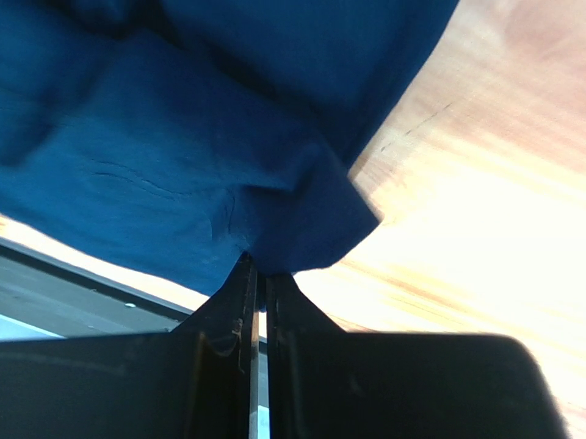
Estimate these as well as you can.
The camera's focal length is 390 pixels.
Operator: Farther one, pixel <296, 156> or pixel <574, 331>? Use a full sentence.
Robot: From the camera's viewpoint, the farther of pixel <296, 156> and pixel <574, 331> is pixel <574, 331>.
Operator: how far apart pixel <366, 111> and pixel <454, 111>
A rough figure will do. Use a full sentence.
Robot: Measured in 3D, the distance from pixel <366, 111> to pixel <454, 111> is 3 centimetres.
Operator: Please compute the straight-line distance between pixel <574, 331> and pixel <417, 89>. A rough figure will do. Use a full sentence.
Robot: Measured in 3D, the distance from pixel <574, 331> to pixel <417, 89> is 19 centimetres.
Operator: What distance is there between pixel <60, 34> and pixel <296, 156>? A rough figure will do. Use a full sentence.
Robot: From pixel <60, 34> to pixel <296, 156> it is 10 centimetres.
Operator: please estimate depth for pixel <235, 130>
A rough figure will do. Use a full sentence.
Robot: Relative to the camera, pixel <235, 130> sits at a depth of 15 centimetres.
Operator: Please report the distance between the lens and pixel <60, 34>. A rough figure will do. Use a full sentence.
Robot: The camera depth at pixel <60, 34> is 14 centimetres.
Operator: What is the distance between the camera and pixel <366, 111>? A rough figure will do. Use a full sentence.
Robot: Relative to the camera, pixel <366, 111> sits at a depth of 15 centimetres.
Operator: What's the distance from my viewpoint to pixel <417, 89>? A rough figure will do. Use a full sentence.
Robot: Pixel <417, 89> has a depth from the camera of 14 centimetres.
